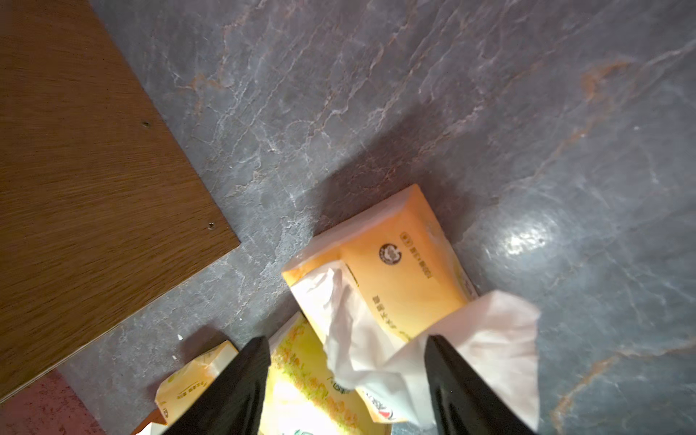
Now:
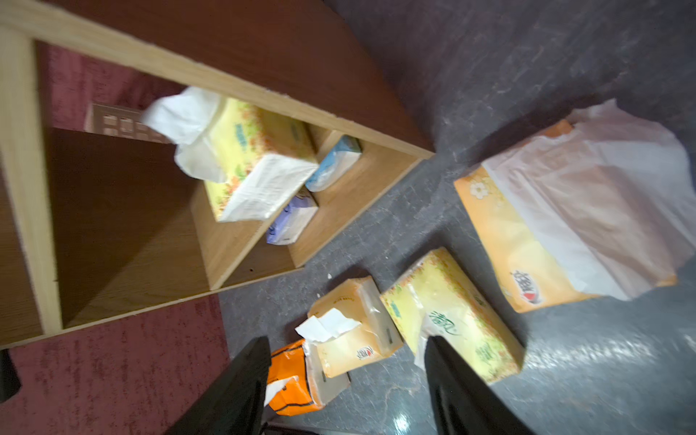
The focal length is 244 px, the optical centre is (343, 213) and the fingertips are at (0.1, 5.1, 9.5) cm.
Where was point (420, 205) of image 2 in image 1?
[264, 260]
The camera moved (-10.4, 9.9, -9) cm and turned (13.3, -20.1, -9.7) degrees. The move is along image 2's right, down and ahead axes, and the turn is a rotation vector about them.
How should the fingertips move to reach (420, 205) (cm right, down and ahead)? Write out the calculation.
In image 1: (264, 260)
Lens distortion: small
Corrected for the turn = (264, 260) rotated by (-13.3, 20.1, 9.7) degrees = (338, 311)
Parallax in y = 311 - 205 = 106 px
Pixels from centre = 311 - 213 = 98 px
Depth = (focal length * move down - pixels from centre * move ahead) / parallax = (244 * 9.9 - 98 * (-9)) / 106 = (2415.6 - (-882)) / 106 = 3297.6 / 106 = 31.1 cm
Right of the camera = (x - centre x) * depth / focal length = (420 - 343) * 31.1 / 244 = 9.8 cm
Down from the camera = (y - centre y) * depth / focal length = (205 - 213) * 31.1 / 244 = -1.0 cm
Offset = (right, down, depth) - fingertips = (9.8, -1.0, 31.1) - (0.1, 5.1, 9.5) = (9.7, -6.1, 21.6) cm
Between the fingers? no
